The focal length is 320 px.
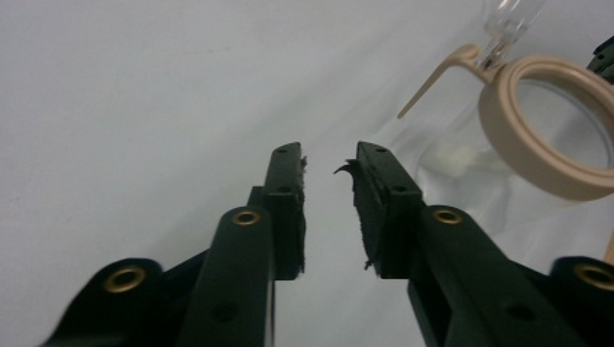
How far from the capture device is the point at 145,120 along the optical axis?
215 mm

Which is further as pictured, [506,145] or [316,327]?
[316,327]

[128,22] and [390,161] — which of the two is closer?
[390,161]

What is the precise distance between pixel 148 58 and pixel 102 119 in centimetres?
6.2

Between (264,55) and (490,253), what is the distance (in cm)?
24.2

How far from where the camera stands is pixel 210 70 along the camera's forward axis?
245mm

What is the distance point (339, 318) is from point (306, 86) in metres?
0.173

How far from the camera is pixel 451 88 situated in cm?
28.6

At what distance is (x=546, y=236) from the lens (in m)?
0.232

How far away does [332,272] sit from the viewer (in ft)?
0.628

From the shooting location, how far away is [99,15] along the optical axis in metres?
0.251

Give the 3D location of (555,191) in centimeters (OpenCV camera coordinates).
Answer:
(11.6, 0.8, 14.5)

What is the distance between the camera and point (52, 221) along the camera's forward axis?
176 mm

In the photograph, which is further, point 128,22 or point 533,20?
point 533,20

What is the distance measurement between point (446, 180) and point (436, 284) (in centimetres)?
18.6

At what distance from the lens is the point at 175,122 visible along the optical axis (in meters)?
0.219

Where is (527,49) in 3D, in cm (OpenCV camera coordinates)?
(23.9, -13.5, 33.8)

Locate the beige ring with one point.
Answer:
(551, 126)
